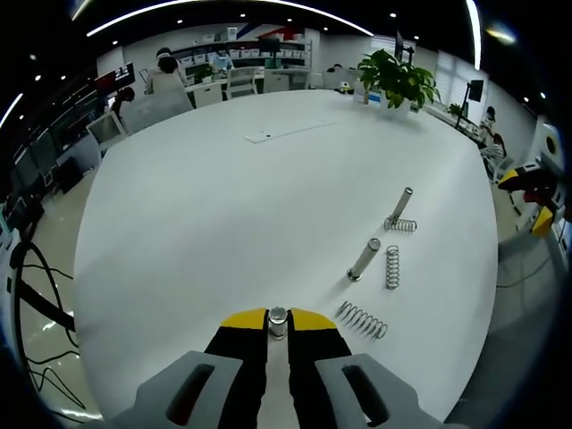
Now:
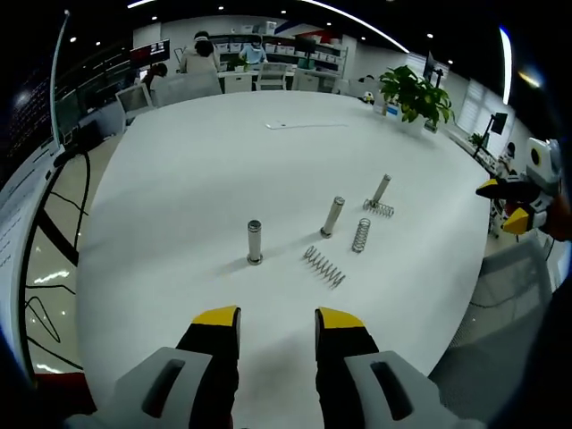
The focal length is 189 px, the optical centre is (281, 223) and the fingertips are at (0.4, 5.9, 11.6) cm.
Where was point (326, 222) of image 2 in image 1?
[355, 265]
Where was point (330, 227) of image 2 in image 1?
[359, 271]
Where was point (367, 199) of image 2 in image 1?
[387, 217]
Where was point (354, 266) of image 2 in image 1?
[392, 310]
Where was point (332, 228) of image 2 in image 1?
[361, 271]
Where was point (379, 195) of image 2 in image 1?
[399, 211]
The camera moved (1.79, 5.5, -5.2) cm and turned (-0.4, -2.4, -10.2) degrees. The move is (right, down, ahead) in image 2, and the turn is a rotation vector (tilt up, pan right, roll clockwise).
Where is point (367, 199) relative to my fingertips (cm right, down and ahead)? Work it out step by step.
Same point in image 1: (387, 217)
Lens distortion: too large to triangulate
Estimated depth ≈ 27.7 cm
Right of the camera ≈ 13.6 cm
Down from the camera ≈ -3.7 cm
Offset = (right, down, depth) - fingertips = (13.6, -3.7, 27.7) - (0.4, 5.9, 11.6) = (13.2, -9.6, 16.1) cm
Would closing now pinch that exact spot? no
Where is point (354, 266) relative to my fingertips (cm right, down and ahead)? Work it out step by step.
Same point in image 1: (392, 310)
Lens distortion: too large to triangulate
Estimated depth ≈ 20.8 cm
Right of the camera ≈ 8.6 cm
Down from the camera ≈ 5.2 cm
Offset = (right, down, depth) - fingertips = (8.6, 5.2, 20.8) - (0.4, 5.9, 11.6) = (8.2, -0.7, 9.2) cm
Would closing now pinch that exact spot? no
